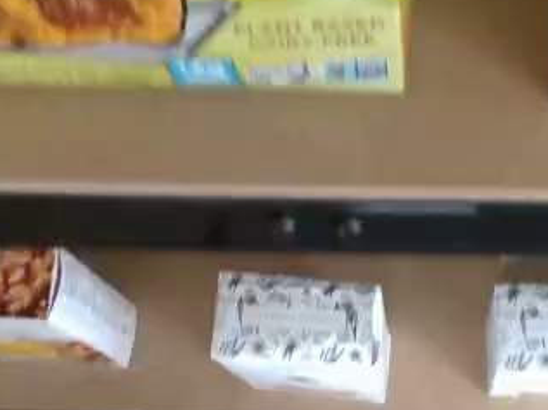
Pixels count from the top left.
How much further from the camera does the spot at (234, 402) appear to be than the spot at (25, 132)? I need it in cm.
About 61.6 cm.
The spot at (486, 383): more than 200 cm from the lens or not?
No.
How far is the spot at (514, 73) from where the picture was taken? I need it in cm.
About 29.8 cm.
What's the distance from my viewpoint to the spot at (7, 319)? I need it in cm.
About 77.2 cm.
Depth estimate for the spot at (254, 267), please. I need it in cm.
About 97.2 cm.
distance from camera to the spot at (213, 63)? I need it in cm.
About 29.2 cm.
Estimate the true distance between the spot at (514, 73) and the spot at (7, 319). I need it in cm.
About 55.4 cm.
